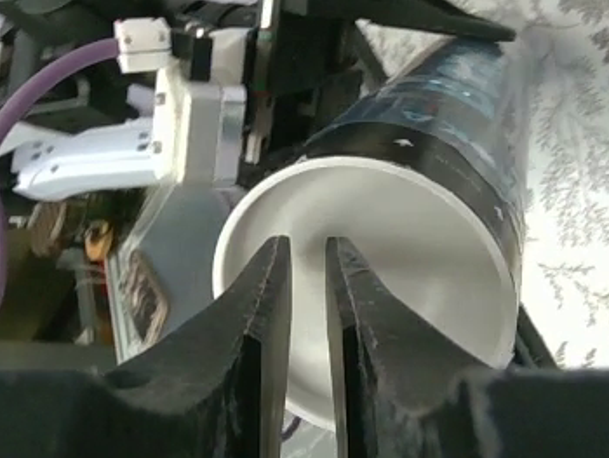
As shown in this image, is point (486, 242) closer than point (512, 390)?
No

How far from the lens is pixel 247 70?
11.94 inches

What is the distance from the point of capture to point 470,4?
0.540 meters

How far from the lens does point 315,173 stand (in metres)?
0.148

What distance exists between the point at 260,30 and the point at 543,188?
0.257 meters

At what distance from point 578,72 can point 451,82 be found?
0.889 feet

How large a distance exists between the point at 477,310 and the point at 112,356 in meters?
2.577

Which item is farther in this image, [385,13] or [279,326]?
[385,13]

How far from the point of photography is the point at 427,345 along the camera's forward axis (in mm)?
88

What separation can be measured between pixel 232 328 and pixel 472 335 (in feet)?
0.240

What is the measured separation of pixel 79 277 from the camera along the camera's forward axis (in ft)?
9.729

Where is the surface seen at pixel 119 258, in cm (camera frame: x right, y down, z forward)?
(-28.5, 4.4, 106.0)

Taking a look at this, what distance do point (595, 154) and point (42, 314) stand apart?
3.031 metres

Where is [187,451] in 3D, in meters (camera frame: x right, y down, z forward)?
(-0.008, 0.015, 0.049)

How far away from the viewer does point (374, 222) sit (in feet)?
0.495

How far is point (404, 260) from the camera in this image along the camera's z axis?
0.154m

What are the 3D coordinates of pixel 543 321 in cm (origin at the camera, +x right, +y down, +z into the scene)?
(15.8, 6.0, 45.4)

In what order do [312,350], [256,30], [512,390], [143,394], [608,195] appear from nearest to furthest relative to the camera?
[512,390] → [143,394] → [312,350] → [256,30] → [608,195]

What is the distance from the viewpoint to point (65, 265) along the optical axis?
3.168 m

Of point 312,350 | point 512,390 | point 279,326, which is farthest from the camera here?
point 312,350

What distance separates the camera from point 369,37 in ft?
2.103

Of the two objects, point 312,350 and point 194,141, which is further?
point 194,141

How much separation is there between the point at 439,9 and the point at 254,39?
0.090m
